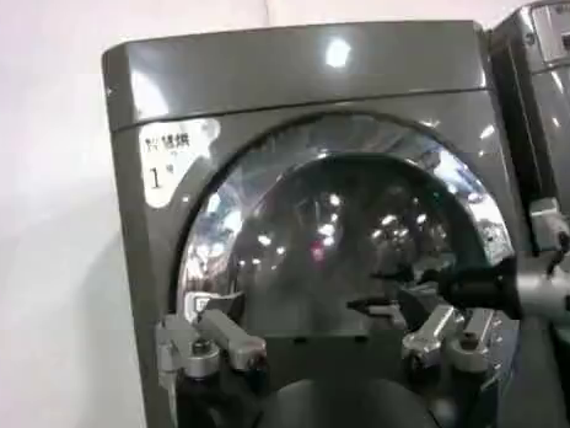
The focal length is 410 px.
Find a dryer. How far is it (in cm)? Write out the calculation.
Position in the image: (312, 160)
Endpoints: (125, 246), (520, 213)
Size in pixels = sqrt((520 - 125)**2 + (246 - 213)**2) = 396 px
Actual size ~ 63.6 cm
Distance = focal length * actual size / size in pixels = 410 * 63.6 / 396 = 65.8 cm
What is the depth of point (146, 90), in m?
0.60
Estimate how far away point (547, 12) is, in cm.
72.4
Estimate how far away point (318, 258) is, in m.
0.62
